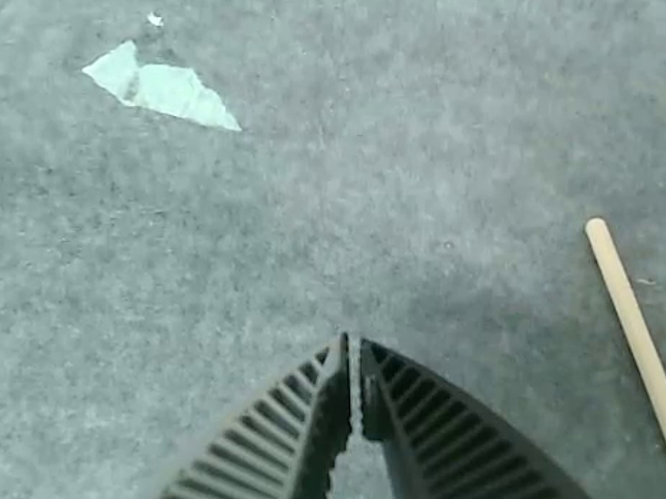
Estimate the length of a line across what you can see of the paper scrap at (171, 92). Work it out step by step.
Actual span: about 3.9 cm
Opposite edges: (98, 58), (238, 125)
Span in pixels = sqrt((238 - 98)^2 + (125 - 58)^2) = 155 px
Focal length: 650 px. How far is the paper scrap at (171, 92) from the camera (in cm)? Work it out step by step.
Distance = focal length * actual span / span in pixels = 650 * 3.9 / 155 = 16.4 cm
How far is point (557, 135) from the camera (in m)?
0.166
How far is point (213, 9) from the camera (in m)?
0.168
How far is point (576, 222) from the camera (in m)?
0.163
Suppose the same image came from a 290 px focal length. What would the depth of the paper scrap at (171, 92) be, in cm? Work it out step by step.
Distance = focal length * actual span / span in pixels = 290 * 3.9 / 155 = 7.3 cm
